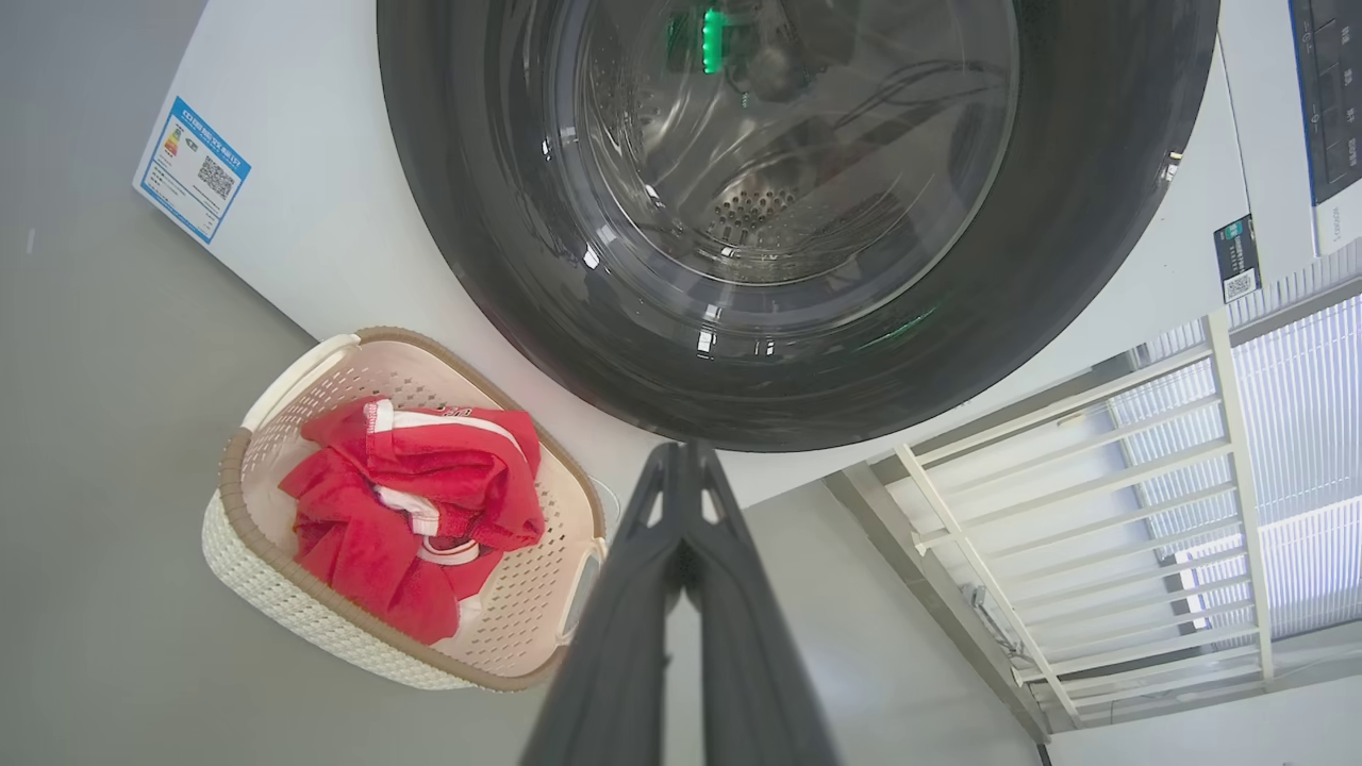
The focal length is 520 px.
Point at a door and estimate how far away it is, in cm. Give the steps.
Pixel: (1065, 266)
Edge pixels: (427, 226), (1147, 226)
Size in pixels = 1147 − 427 = 720 px
Actual size ≈ 47.0 cm
Distance from the camera = focal length × actual size / size in pixels = 520 × 47.0 / 720 = 33.9 cm
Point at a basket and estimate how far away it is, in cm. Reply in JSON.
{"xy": [319, 629], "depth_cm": 35.1}
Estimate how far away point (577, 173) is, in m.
0.385
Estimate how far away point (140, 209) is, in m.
0.437
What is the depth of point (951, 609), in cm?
196.0
